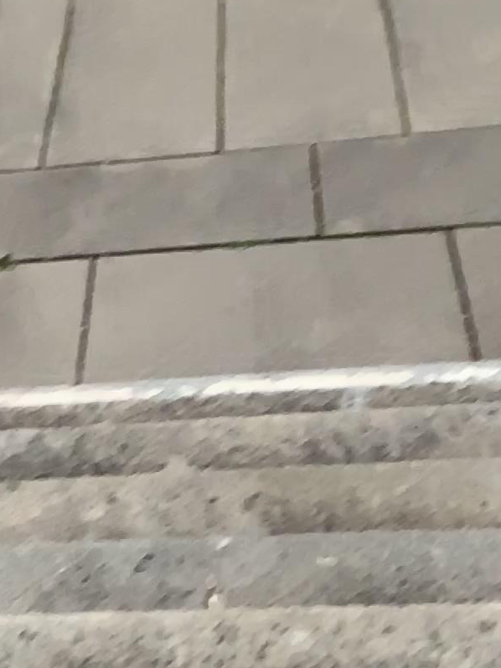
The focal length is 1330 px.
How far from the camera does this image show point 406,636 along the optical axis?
2776 mm

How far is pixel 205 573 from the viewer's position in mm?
3043

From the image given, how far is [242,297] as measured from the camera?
15.4ft

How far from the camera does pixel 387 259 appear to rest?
15.7 feet

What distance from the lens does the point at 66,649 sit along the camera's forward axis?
109 inches

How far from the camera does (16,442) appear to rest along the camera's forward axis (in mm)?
3998

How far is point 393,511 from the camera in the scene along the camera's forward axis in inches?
132

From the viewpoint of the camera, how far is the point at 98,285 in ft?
15.8

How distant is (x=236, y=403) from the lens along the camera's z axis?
416 cm
